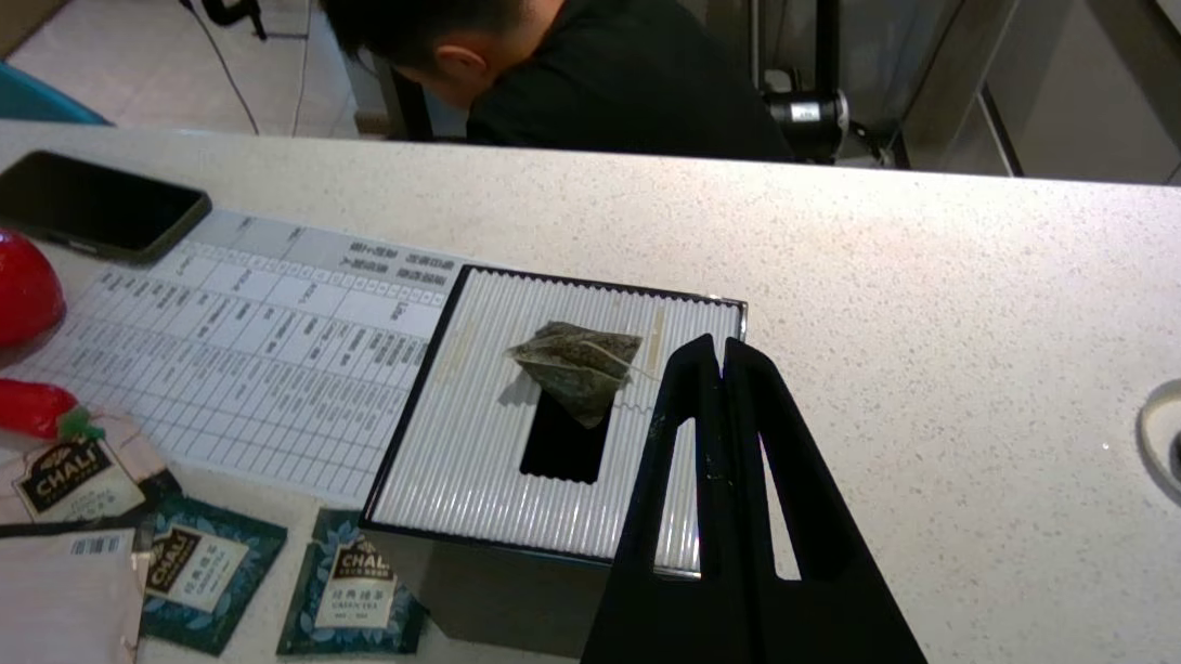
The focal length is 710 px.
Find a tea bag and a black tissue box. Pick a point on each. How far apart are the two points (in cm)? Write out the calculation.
Tea bag: pixel (572, 363), depth ≈ 28.6 cm
Black tissue box: pixel (507, 478), depth ≈ 27.1 cm
Offset in the image plane ≈ 5.0 cm
Depth offset = 28.6 - 27.1 = 1.5 cm
Straight-line distance = √(offset in the image plane² + depth offset²) = √(5.0² + 1.5²) = 5.2 cm
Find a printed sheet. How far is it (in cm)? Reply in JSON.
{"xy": [277, 357], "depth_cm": 48.4}
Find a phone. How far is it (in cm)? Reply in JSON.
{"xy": [83, 207], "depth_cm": 53.7}
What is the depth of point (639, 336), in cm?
31.0
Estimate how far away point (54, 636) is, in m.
0.362
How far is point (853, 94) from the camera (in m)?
1.797
